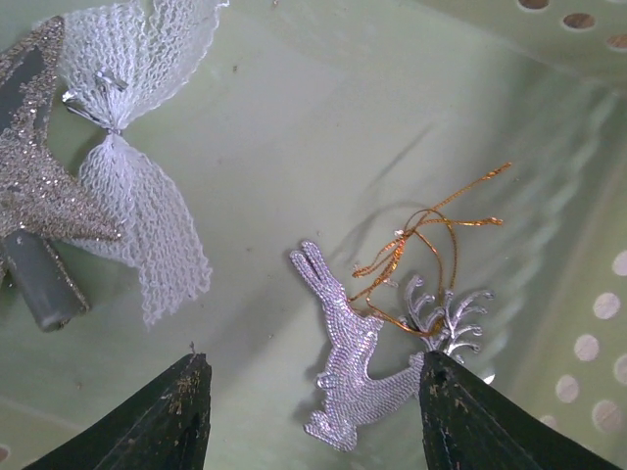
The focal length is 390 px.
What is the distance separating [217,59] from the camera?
134mm

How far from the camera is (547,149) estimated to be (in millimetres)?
138

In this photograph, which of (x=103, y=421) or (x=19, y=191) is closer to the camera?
(x=103, y=421)

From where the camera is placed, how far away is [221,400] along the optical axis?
14.3 centimetres

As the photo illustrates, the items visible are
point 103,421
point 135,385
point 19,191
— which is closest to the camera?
point 103,421

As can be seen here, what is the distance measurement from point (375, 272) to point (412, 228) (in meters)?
0.021

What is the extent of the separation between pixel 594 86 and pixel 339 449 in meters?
0.161

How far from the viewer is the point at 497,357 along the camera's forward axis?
0.471ft

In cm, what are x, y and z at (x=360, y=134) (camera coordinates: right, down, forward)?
(1.7, -3.7, 13.7)

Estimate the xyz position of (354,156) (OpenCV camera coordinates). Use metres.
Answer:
(0.015, -0.030, 0.137)

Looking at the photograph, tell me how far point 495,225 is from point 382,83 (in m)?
0.066

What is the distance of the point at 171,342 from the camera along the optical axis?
14.1 centimetres

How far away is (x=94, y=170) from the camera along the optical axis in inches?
4.91

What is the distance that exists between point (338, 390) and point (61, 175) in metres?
0.120

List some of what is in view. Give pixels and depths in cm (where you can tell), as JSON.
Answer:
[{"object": "white mesh bow", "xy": [127, 196]}, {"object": "glittery star", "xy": [34, 191], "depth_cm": 12.1}, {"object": "silver reindeer", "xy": [348, 377], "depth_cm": 14.2}]

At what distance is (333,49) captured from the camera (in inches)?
5.31

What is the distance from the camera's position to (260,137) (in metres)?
0.136

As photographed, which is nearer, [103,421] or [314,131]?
[103,421]
